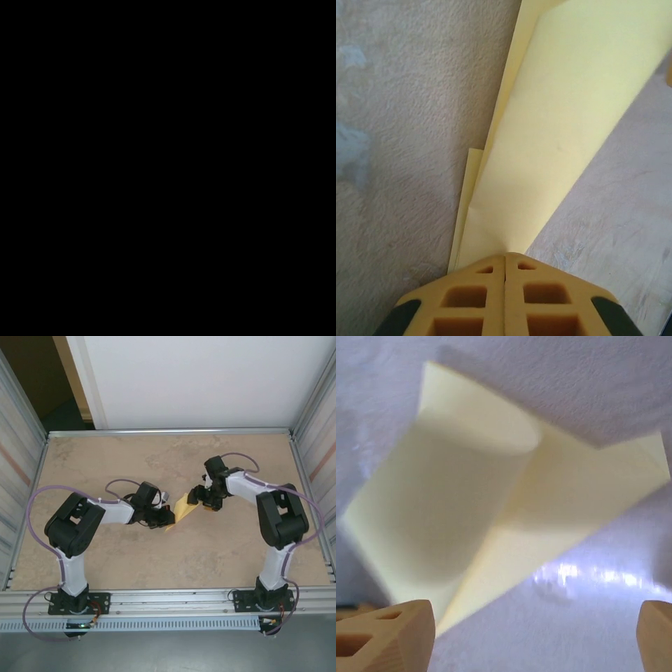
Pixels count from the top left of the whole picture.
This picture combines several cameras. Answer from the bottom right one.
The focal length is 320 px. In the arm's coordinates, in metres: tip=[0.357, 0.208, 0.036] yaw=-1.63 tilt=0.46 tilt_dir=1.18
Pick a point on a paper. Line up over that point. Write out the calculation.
Paper: pixel (511, 500)
Going straight down, the gripper lands at: (568, 571)
Offset right in the picture ~ -0.021 m
Offset up in the picture ~ 0.025 m
Picture right, in the arm's axes = (cos(yaw), sin(yaw)) = (cos(-1.63), sin(-1.63)) = (-0.059, -0.998)
Picture up, in the arm's axes = (-sin(yaw), cos(yaw)) = (0.998, -0.059)
Move = offset right * picture right + offset up * picture up = -0.021 * (-0.059, -0.998) + 0.025 * (0.998, -0.059) = (0.026, 0.019) m
New position = tip + move = (0.357, 0.208) + (0.026, 0.019) = (0.383, 0.227) m
Length of the move = sqrt(0.026**2 + 0.019**2) = 0.032 m
Already lined up (within 0.02 m)? 0.032 >= 0.02, so no
